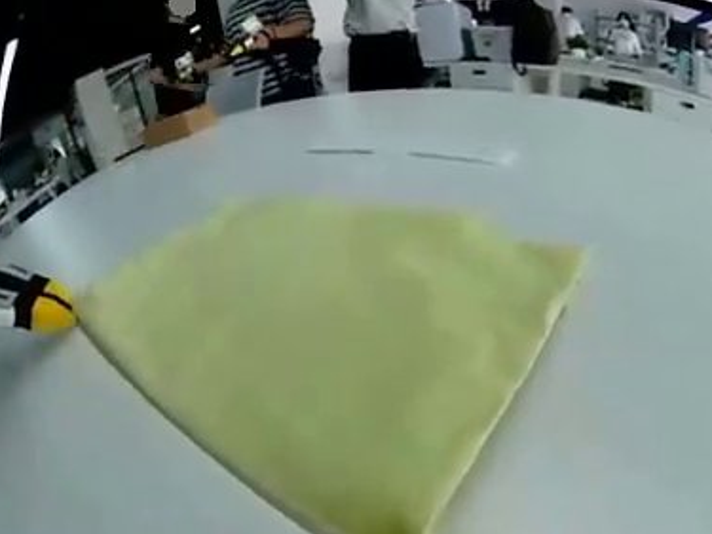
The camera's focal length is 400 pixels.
> Judging from the image, how far is the surface at (595, 209) from the surface at (460, 65)?
Around 217.9 cm
> Judging from the image, how far is the surface at (397, 299) from the surface at (640, 78)?
Around 227.9 cm
> Judging from the image, how far is the surface at (190, 168) from the surface at (312, 426)?
Around 69.6 cm
> Find the distance between the surface at (190, 168) and the camera.
Around 72.6 cm
> What depth would a depth sensor at the camera report for the surface at (460, 65)?
Around 209.8 cm
